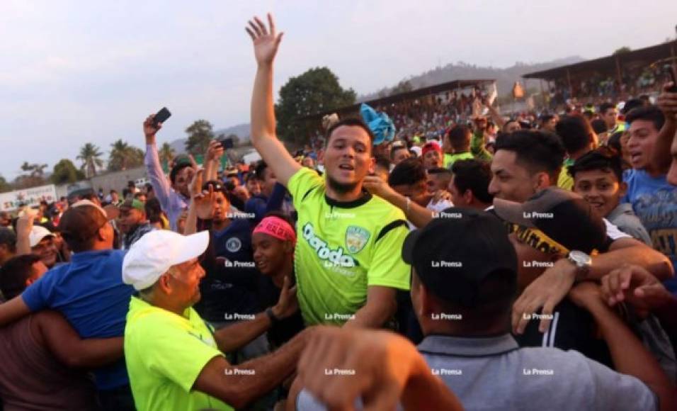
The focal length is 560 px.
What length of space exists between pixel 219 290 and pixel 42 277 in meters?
1.12

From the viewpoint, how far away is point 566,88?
34594 mm

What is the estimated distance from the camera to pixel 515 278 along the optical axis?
1505 millimetres

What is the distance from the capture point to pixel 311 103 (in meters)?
52.4

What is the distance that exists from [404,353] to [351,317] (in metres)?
1.94

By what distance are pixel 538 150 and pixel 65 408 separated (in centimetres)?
299

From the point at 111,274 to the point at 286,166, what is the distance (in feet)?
3.95

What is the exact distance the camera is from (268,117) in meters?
3.49

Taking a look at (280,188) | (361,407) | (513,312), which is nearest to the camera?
(361,407)

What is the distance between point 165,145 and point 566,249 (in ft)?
213

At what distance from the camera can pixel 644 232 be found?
9.61 feet

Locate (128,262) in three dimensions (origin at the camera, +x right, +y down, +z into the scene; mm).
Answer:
(-954, 259, 2523)

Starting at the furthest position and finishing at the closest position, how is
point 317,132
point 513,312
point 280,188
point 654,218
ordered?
point 317,132 → point 280,188 → point 654,218 → point 513,312

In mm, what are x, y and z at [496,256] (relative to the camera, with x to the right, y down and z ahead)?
(414, 132, 1452)

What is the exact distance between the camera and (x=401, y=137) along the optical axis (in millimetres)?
24156

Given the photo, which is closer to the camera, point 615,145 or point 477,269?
point 477,269

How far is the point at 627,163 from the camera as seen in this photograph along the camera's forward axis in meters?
4.62

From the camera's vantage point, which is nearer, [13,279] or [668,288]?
[668,288]

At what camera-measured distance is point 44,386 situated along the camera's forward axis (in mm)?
3072

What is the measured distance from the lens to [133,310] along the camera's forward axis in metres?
2.53

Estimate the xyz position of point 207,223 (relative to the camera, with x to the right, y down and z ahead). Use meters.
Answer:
(-1.08, 0.15, 4.55)

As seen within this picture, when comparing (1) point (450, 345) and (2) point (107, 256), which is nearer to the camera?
(1) point (450, 345)

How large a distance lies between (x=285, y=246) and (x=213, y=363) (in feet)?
4.21
